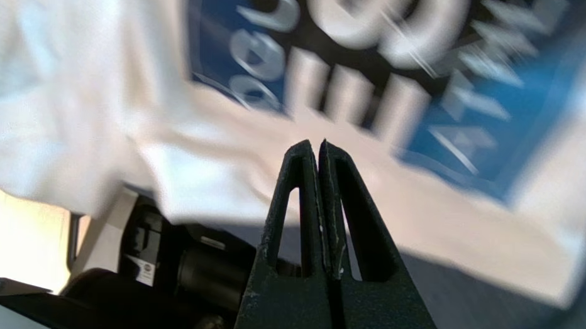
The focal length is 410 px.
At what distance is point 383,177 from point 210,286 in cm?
59.8

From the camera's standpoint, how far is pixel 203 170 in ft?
0.594

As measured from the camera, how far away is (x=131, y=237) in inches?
27.80

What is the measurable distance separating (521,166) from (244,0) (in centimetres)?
12.6

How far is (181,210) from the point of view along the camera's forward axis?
18.0cm

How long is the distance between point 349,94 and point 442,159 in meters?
0.045

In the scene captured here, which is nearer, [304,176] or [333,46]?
[304,176]

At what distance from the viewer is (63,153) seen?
0.651 feet

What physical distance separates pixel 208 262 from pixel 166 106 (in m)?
0.556

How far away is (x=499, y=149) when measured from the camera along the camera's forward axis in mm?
155

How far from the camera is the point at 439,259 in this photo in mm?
208

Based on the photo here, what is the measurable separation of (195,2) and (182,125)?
0.053 meters

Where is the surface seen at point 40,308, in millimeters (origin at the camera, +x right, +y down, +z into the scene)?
(-244, 139, 373)

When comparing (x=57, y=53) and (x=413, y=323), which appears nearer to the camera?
(x=413, y=323)

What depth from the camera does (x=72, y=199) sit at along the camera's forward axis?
8.18 inches

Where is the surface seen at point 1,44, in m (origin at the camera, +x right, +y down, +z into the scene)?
(-0.150, -0.062, 0.199)

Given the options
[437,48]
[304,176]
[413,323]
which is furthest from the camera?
[437,48]

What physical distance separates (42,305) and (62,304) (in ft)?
0.058

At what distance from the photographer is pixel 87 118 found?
186 millimetres

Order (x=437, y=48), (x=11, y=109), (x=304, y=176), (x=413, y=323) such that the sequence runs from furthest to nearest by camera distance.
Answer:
(x=11, y=109) → (x=437, y=48) → (x=304, y=176) → (x=413, y=323)

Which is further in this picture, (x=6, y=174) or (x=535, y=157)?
(x=6, y=174)

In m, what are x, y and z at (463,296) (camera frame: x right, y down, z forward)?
(0.089, 0.069, 0.212)

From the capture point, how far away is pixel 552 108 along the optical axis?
0.147 m
